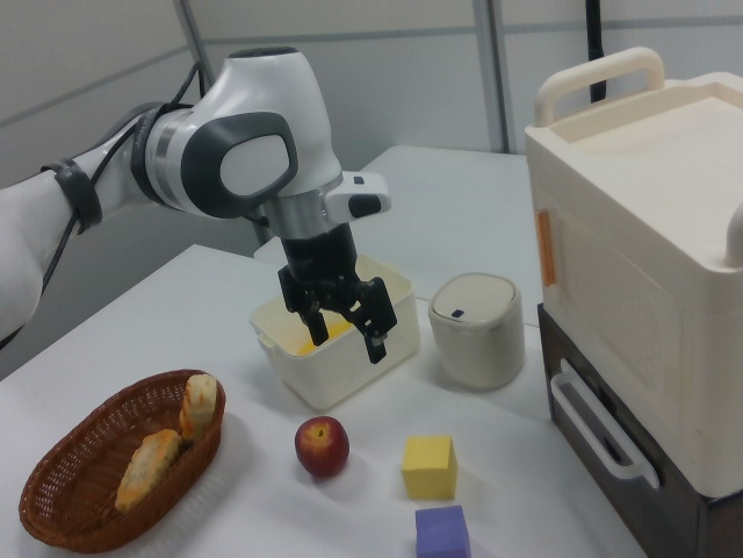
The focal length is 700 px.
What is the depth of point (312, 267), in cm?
73.2
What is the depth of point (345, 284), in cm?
74.9
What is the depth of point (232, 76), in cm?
63.5
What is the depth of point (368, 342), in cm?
77.3
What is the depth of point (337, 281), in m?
0.754
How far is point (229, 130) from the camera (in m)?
0.605
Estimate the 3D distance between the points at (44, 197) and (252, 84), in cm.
20.6
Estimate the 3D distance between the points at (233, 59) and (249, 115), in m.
0.062
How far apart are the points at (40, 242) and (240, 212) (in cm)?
16.9
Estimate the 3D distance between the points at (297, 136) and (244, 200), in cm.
8.5
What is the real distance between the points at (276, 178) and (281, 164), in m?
0.013
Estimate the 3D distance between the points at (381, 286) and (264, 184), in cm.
18.1
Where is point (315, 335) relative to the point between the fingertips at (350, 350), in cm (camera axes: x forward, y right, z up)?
1.6, -4.2, 1.6
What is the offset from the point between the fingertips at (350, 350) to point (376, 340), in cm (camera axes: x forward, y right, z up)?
-5.5, 3.1, 1.7
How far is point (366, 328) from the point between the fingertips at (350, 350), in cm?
7.4
